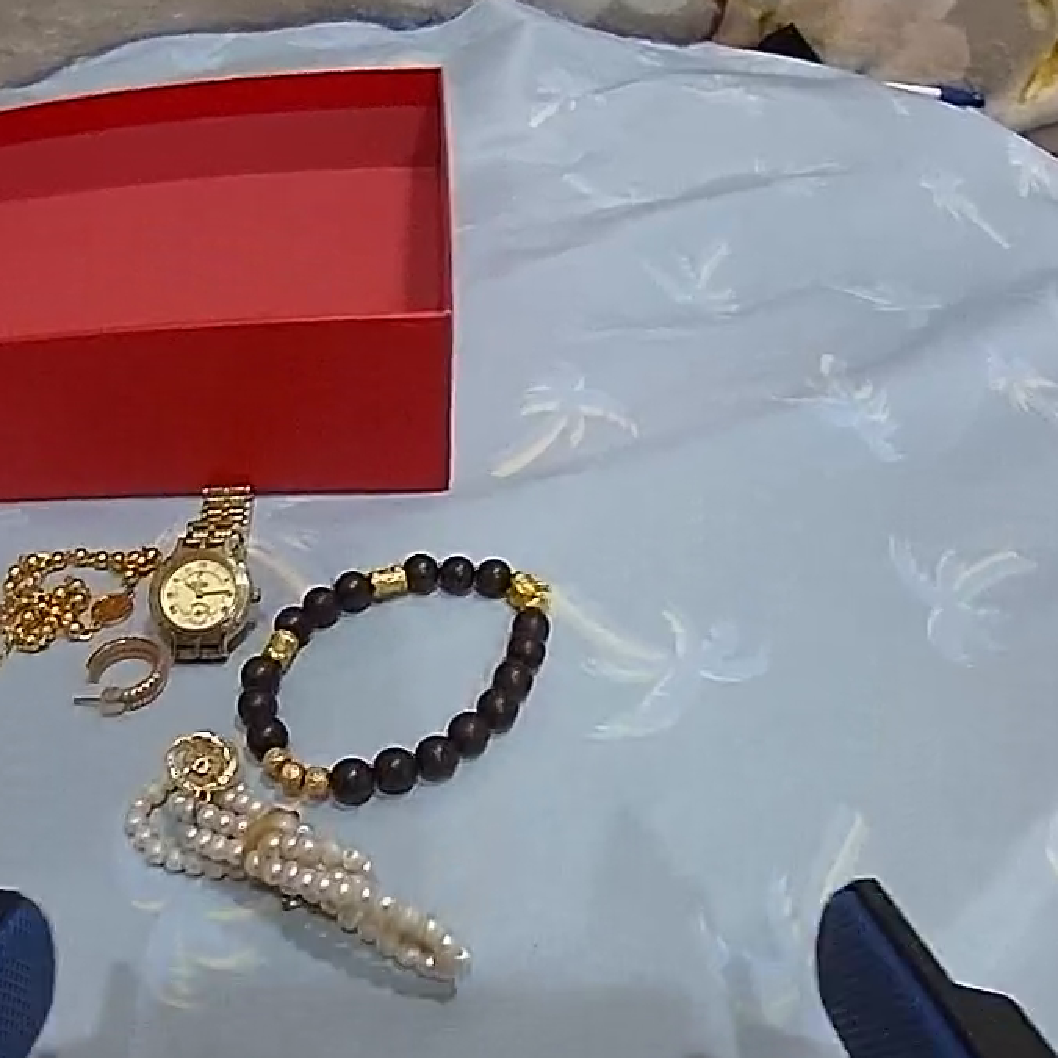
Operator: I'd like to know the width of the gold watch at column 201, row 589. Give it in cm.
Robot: 2.1 cm
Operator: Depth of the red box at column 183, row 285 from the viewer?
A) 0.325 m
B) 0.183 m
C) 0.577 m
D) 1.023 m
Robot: A) 0.325 m
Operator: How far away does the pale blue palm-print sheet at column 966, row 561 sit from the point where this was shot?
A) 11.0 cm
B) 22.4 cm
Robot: B) 22.4 cm
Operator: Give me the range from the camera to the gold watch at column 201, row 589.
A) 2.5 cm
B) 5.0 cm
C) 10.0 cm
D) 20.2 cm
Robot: D) 20.2 cm
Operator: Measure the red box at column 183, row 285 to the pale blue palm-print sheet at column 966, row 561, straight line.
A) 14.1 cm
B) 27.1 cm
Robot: B) 27.1 cm
